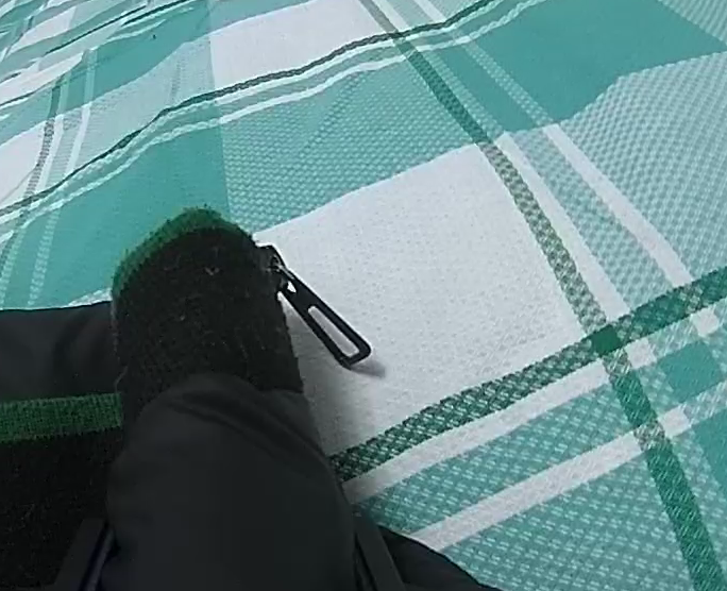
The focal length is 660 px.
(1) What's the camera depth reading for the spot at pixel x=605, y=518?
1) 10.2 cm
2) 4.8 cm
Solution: 1
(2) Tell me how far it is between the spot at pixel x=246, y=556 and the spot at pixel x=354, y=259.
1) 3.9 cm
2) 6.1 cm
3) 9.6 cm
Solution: 3
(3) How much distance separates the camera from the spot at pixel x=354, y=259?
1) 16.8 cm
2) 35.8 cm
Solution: 1
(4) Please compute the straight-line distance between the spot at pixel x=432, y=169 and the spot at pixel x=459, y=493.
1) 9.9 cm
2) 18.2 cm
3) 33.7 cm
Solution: 1
